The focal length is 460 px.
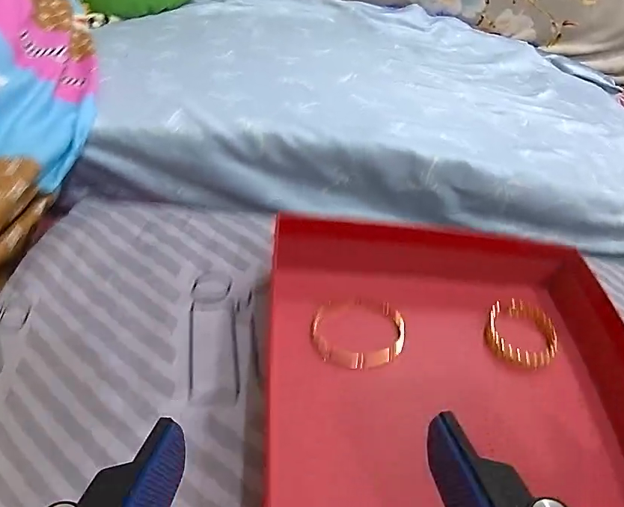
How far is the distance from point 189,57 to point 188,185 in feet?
0.855

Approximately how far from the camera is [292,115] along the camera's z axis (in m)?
0.467

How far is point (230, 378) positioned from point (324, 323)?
0.241 feet

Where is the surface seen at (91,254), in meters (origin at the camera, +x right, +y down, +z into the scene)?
(-0.168, -0.002, 0.324)

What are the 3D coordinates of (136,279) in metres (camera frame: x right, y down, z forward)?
(-0.125, 0.017, 0.310)

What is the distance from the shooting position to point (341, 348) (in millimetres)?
283

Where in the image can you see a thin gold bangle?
(357, 335)

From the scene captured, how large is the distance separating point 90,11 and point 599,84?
123.2 centimetres

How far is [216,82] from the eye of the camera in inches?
20.59

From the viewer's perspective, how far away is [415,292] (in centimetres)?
33.1

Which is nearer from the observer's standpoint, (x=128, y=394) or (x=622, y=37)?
(x=128, y=394)

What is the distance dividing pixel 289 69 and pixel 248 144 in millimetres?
221

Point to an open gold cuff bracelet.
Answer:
[521,333]

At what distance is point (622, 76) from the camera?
1.006m

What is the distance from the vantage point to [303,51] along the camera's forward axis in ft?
2.227

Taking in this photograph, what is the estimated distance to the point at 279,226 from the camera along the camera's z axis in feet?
0.999

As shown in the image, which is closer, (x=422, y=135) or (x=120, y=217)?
(x=120, y=217)

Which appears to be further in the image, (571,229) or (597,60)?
(597,60)

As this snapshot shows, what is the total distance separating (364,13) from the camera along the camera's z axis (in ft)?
3.180
